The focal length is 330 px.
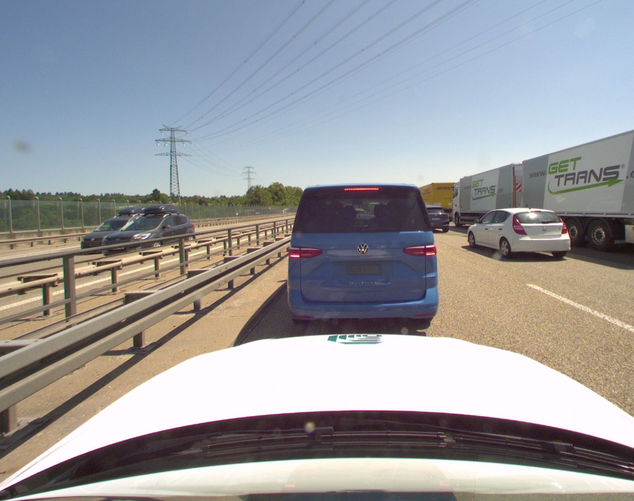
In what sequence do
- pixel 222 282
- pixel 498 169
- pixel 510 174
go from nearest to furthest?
pixel 222 282 < pixel 510 174 < pixel 498 169

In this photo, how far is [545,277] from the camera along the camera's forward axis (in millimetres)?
6734

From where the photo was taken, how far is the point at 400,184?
4.13 meters

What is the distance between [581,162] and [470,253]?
5223 mm

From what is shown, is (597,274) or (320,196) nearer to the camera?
(320,196)

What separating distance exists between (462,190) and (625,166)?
48.5 ft

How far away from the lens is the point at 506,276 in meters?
7.01

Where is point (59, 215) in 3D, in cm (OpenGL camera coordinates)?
(-2076, 297, -2937)

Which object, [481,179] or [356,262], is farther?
[481,179]

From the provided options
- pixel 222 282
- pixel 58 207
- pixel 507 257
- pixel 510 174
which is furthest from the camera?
pixel 58 207

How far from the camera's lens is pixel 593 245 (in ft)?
34.0

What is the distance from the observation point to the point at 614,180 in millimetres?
9234

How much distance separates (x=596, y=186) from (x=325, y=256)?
11111mm

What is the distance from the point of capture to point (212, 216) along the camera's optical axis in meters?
57.9

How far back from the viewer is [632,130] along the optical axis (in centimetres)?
832

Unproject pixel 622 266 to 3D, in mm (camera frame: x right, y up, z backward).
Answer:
(7423, -417, -7461)

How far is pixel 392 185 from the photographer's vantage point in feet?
12.3

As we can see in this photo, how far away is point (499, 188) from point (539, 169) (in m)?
3.74

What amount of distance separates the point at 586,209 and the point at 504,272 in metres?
6.11

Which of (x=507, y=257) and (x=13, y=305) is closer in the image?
(x=13, y=305)

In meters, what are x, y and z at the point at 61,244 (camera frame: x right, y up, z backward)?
(-19.24, 0.63, -27.78)

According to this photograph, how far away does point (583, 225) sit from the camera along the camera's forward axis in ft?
35.4

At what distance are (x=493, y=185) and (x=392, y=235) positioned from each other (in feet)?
56.2
